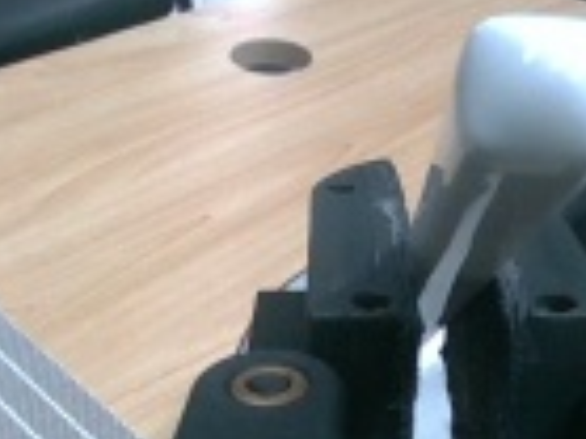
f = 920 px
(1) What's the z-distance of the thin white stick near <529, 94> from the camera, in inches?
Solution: 2.2 inches
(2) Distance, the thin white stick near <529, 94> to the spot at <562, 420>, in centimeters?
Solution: 3.2 centimeters
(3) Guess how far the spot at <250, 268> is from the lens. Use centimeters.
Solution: 39.3 centimeters
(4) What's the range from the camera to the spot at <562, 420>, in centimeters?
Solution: 7.5 centimeters
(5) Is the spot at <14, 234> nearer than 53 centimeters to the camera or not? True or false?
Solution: true
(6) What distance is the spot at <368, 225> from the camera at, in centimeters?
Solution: 9.0 centimeters
